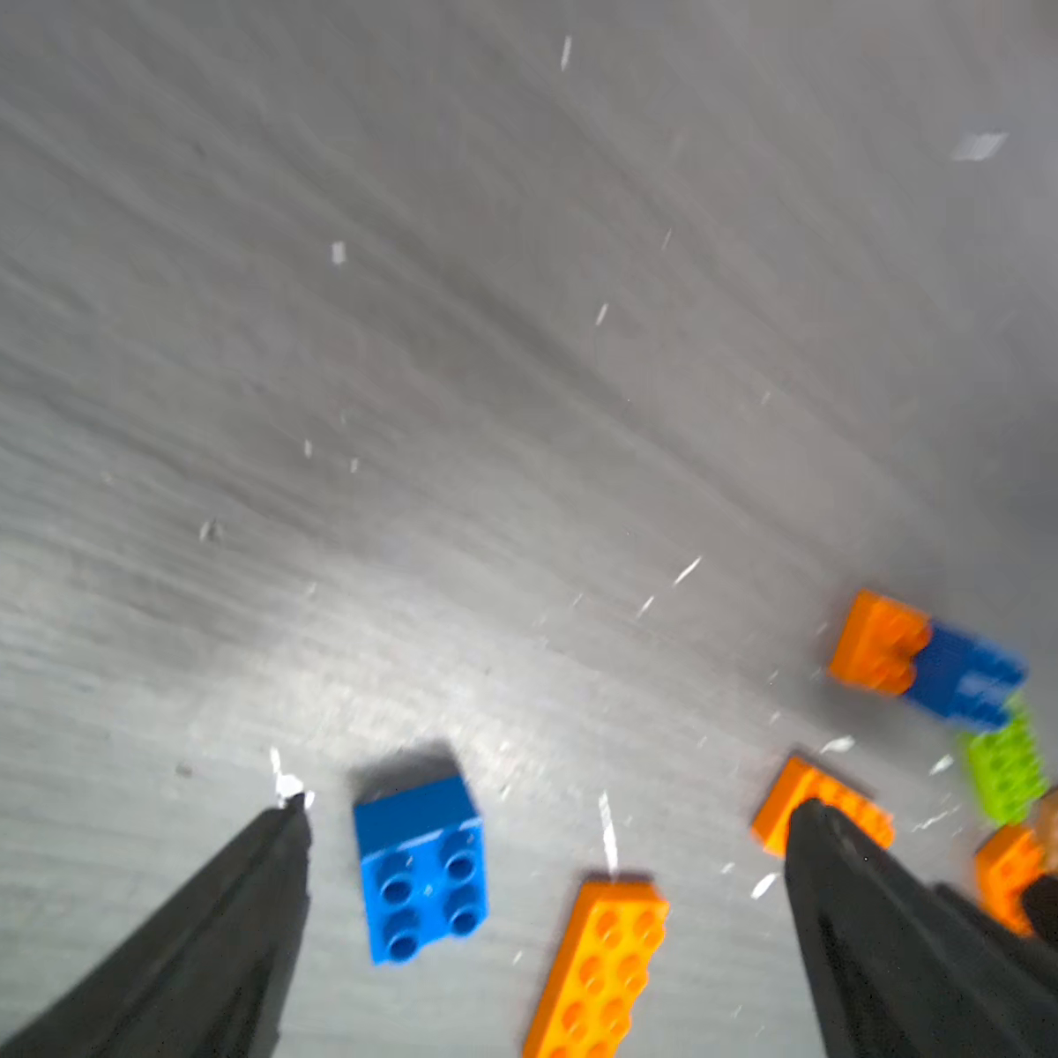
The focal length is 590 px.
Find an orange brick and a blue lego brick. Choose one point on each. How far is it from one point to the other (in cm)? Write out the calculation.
Orange brick: pixel (614, 935), depth ≈ 19.2 cm
Blue lego brick: pixel (420, 828), depth ≈ 15.1 cm
Offset across the image ≈ 7.7 cm
Depth offset = 19.2 − 15.1 = 4.1 cm
Distance = √(offset across the image² + depth offset²) = √(7.7² + 4.1²) = 8.7 cm
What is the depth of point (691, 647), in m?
0.195
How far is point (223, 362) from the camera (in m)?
0.126
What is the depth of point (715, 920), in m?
0.227
